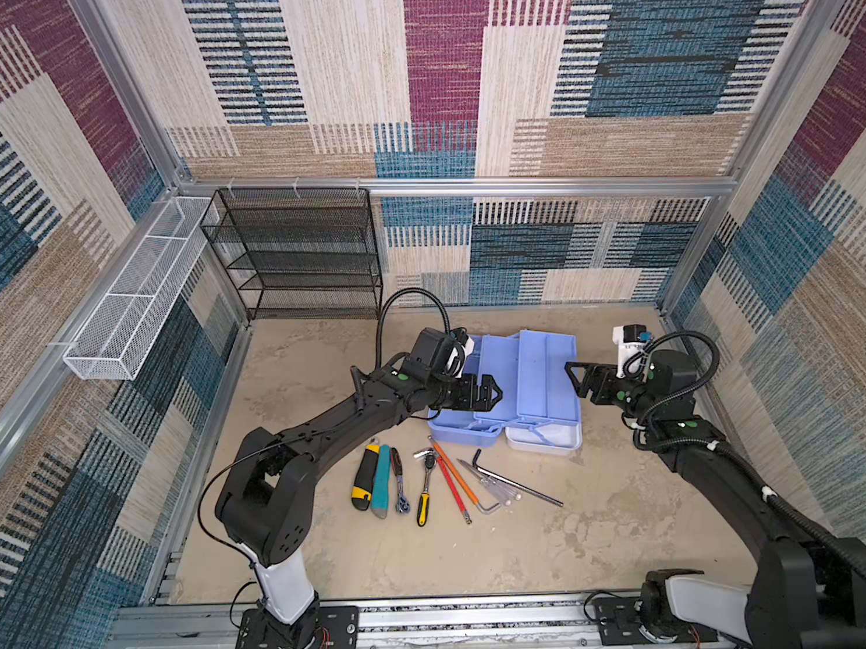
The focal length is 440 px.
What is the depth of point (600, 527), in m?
0.860
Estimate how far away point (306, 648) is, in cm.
72.2
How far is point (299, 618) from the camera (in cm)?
63.5
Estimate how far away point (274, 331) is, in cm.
120.5
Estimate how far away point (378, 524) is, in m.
0.859
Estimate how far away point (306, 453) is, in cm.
49.1
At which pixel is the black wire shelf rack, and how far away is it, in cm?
(292, 252), 112.4 cm
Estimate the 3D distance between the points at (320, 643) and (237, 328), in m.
0.846
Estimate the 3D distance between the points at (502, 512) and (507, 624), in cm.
19.2
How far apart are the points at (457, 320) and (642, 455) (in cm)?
56.3
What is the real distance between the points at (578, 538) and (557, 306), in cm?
65.3
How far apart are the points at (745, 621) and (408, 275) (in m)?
0.969
